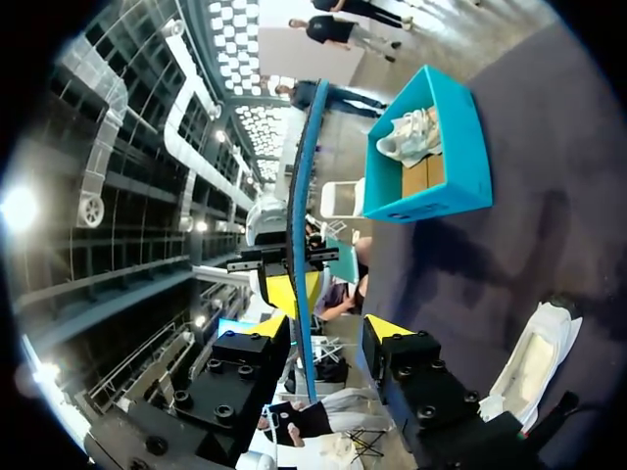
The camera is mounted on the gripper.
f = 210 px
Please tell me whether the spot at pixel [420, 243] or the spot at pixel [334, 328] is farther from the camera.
the spot at pixel [334, 328]
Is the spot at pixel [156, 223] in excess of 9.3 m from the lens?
no
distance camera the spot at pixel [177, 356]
4.34 m
